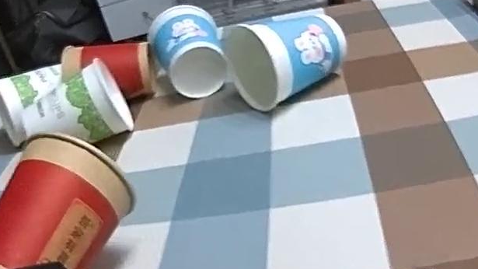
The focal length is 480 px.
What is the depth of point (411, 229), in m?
0.235
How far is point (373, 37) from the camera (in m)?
0.450
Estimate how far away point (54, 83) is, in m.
0.455
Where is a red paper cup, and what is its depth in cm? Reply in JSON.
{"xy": [64, 199], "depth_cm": 22.2}
